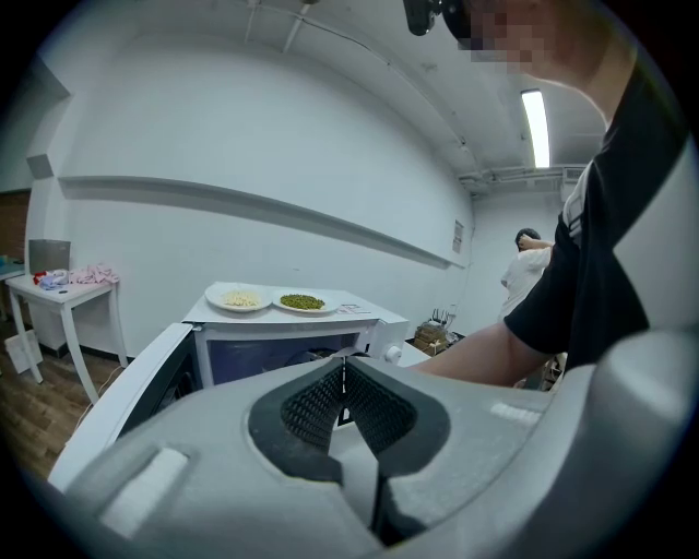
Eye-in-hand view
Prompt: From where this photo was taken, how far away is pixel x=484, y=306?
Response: 272.4 cm or so.

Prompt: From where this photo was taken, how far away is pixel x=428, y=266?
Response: 241.0 cm or so.

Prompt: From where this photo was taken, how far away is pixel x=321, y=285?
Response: 153.8 cm or so.

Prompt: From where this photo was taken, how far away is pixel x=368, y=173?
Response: 144.3 cm or so.

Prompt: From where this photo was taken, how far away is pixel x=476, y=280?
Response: 288.1 cm or so.

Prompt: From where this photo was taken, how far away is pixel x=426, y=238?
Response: 208.8 cm or so.

